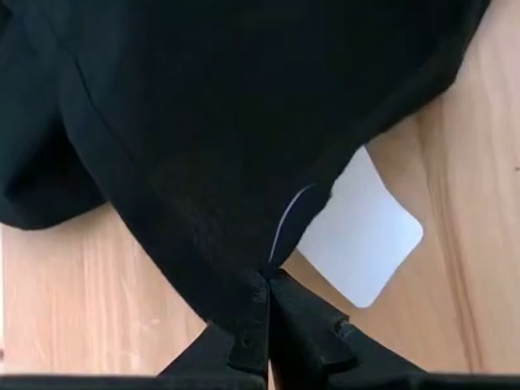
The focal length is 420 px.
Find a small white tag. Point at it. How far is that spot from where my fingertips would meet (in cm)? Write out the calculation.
Where the fingertips would meet: at (264, 297), depth ≈ 11.0 cm
Small white tag: at (363, 234), depth ≈ 15.4 cm
Forward = object depth - fingertip depth = 15.4 - 11.0 = 4.4 cm
Right of the fingertips ≈ 4.1 cm
Down from the fingertips ≈ -1.5 cm
Distance = √(forward² + right² + down²) = √(4.4² + 4.1² + (-1.5)²) = 6.2 cm
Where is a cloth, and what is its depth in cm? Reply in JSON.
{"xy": [187, 104], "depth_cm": 17.2}
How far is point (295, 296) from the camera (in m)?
0.09
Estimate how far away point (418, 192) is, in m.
0.15
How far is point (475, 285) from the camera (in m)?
0.14
